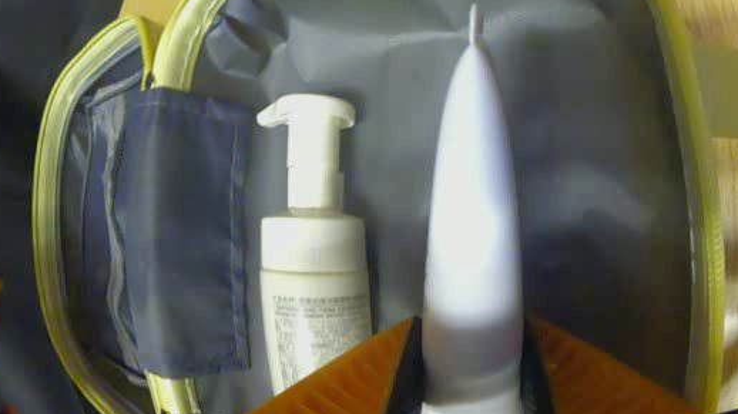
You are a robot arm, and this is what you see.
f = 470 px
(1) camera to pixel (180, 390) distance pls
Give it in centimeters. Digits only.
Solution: 21.6
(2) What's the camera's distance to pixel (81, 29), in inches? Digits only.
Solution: 17.0
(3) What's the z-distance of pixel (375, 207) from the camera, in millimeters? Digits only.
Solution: 213
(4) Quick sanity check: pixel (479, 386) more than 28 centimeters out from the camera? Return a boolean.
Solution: False
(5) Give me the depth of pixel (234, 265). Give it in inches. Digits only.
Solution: 9.4
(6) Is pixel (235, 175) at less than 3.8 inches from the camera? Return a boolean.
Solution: False
